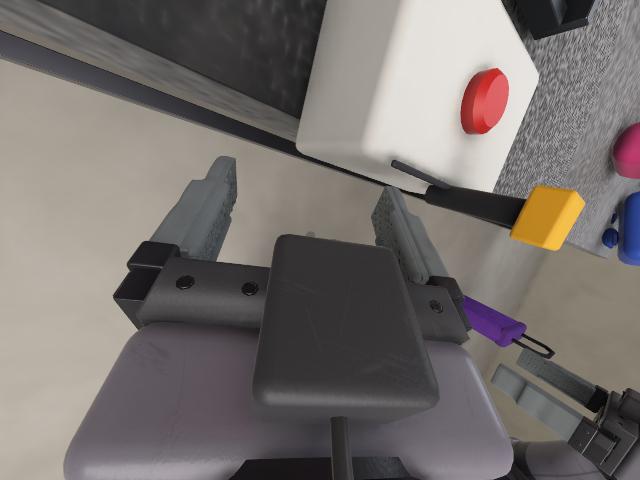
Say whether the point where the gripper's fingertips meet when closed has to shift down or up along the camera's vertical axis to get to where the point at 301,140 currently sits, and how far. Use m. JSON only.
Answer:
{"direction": "up", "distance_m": 0.041}

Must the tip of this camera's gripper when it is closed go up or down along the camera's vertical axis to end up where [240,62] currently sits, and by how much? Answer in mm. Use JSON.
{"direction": "up", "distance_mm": 82}

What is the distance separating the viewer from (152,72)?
0.164 metres

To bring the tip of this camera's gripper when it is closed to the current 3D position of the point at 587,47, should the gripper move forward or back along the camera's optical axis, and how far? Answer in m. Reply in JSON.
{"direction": "forward", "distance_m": 0.260}

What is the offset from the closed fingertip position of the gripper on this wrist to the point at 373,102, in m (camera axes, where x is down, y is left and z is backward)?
(-0.036, -0.033, 0.039)

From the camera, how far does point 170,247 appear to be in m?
0.082

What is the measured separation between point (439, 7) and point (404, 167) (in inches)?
2.93

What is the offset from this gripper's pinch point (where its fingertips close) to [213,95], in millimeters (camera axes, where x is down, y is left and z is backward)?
(-80, 77, -26)

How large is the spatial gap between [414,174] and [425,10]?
73mm

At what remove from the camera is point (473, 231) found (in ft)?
7.087

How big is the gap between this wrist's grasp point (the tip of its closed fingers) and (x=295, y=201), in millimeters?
938

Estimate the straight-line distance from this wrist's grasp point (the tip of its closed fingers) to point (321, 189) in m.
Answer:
0.998

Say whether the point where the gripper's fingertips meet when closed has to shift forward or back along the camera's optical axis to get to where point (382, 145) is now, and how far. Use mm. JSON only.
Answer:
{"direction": "back", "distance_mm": 35}

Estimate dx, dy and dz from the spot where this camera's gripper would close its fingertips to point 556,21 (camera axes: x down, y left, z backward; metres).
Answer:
(-0.216, -0.275, -0.108)

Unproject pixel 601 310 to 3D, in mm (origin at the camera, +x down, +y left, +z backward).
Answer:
(998, -3986, -3270)

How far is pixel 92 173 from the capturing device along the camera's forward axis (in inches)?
27.08

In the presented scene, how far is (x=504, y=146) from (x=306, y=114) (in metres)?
0.162

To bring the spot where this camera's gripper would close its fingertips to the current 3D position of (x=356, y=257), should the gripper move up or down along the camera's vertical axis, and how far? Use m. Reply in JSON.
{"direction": "down", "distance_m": 0.037}

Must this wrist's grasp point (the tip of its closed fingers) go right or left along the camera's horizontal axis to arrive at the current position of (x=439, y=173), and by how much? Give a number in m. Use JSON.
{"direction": "right", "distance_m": 0.086}

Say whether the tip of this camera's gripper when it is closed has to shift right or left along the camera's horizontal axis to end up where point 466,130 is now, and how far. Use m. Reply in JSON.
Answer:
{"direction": "right", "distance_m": 0.102}
